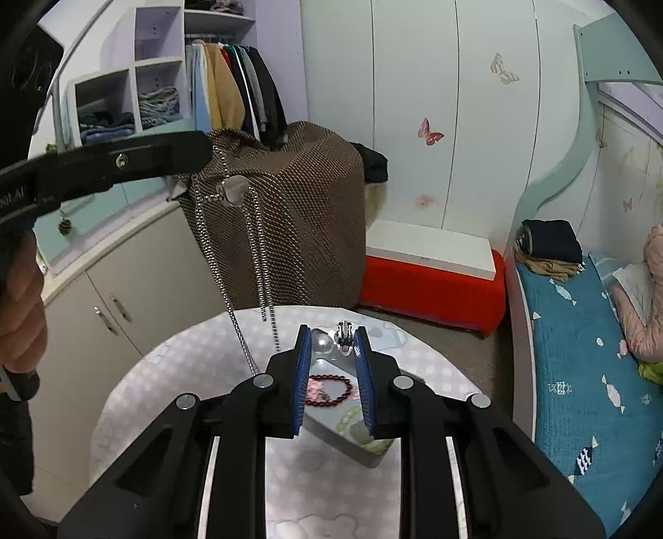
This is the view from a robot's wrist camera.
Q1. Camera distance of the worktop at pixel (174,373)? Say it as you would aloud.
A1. twelve inches

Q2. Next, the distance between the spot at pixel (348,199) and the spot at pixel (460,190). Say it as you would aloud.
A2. twenty-five inches

